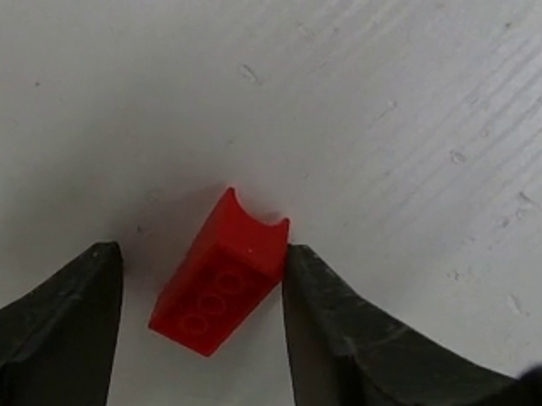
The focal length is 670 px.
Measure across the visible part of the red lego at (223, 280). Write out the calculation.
Physical span ~ 3.2 cm
Edges: (183, 346), (259, 223)
Span in the image = sqrt((259 - 183)**2 + (346 - 223)**2) = 145 px
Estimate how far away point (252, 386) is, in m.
0.162
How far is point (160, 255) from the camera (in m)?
0.151
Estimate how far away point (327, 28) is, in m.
0.136
